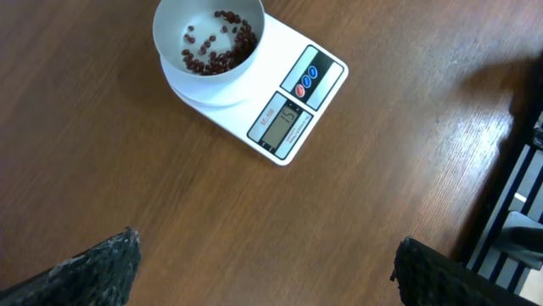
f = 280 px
Along the gripper's axis, how far is the grey LCD display ahead of the jaws, in mm? A rough figure will do.

249 millimeters

Is the scale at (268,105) inside 600 millimeters of the manipulator's finger tips? (Y/N)

Y

In the left-right direction, how far is the grey LCD display from the fingers, in mm? A rough figure will do.

Right: 16 millimeters

